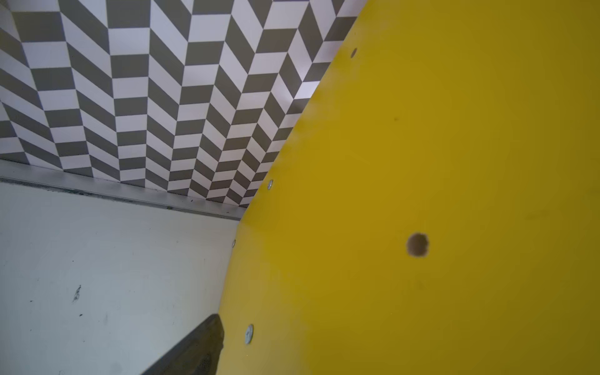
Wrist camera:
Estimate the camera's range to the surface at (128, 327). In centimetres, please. 31.4 cm
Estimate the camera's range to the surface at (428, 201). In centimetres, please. 6.2 cm
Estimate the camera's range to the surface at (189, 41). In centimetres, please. 24.6 cm
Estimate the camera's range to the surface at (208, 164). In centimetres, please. 36.7 cm
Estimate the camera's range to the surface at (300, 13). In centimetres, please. 26.6 cm
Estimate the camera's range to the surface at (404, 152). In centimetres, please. 7.5 cm
